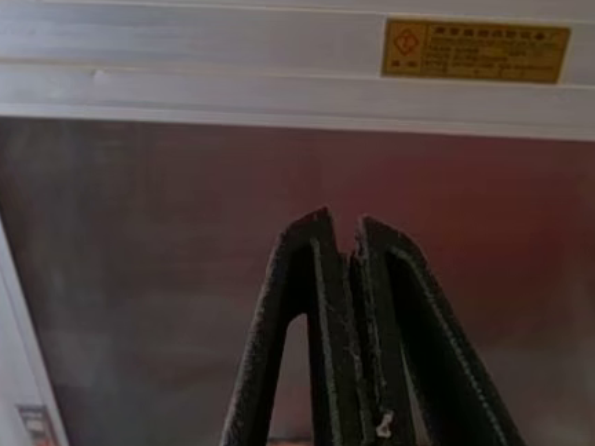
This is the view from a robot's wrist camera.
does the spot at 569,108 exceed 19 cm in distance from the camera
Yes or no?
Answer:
yes
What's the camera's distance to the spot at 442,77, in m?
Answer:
approximately 0.461 m
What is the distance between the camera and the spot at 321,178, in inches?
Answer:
approximately 20.6 in
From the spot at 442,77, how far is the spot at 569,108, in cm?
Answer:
approximately 6.8 cm
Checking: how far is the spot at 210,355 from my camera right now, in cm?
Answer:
approximately 64.9 cm
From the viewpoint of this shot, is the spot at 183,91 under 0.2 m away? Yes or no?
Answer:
no
